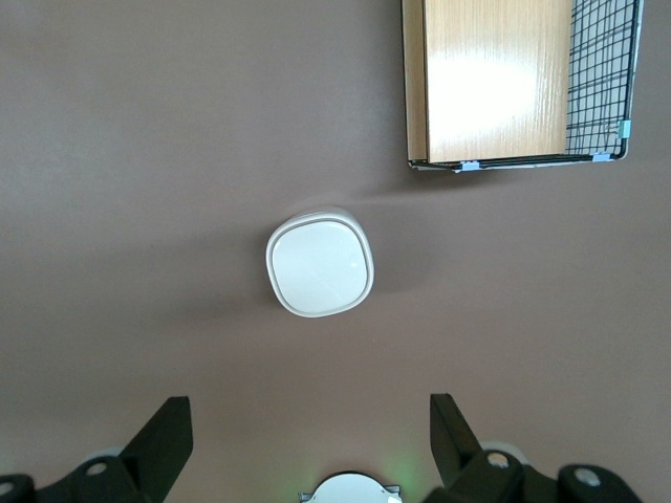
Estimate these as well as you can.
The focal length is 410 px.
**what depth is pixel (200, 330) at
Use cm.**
About 69.1 cm

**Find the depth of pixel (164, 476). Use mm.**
About 117 mm

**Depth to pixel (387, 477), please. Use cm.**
About 74.6 cm

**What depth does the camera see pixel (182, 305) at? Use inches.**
About 26.8 in

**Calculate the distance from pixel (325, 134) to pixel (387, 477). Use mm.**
About 622 mm

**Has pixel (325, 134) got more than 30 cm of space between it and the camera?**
Yes

